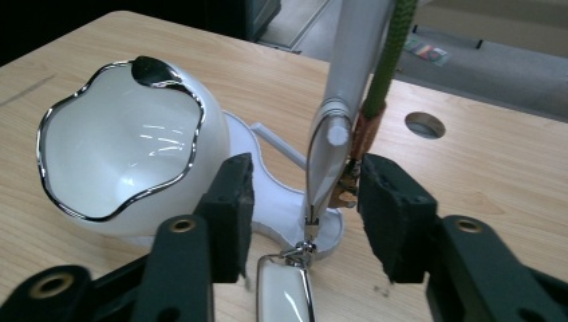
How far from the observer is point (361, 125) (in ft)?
0.510

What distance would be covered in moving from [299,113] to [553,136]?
0.321 m

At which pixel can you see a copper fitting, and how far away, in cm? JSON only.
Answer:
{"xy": [366, 133], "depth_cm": 15.8}

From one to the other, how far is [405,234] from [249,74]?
1.242 ft

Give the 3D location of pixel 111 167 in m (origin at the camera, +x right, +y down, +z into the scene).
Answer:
(-0.153, 0.006, 0.258)

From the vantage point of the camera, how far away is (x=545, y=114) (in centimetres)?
148.4

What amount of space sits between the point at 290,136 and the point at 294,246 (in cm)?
14.0

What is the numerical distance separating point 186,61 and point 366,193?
1.327 feet

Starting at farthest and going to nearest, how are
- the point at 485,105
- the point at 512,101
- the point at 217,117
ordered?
the point at 512,101 > the point at 485,105 > the point at 217,117

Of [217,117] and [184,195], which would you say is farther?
[217,117]

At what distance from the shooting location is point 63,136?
222 millimetres

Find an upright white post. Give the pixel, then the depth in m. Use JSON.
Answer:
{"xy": [347, 81], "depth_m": 0.135}

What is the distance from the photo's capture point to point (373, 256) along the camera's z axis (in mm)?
247

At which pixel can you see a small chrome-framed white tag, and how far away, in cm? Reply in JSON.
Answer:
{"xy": [284, 293], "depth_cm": 20.2}

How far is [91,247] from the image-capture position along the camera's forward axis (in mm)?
239

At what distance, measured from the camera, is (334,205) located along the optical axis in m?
0.240

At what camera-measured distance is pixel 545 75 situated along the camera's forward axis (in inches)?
68.00

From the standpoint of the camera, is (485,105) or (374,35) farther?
(485,105)

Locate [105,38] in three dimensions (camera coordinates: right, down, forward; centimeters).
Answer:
(-27.9, -19.2, 45.3)

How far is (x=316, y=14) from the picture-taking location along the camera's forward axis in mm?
2078
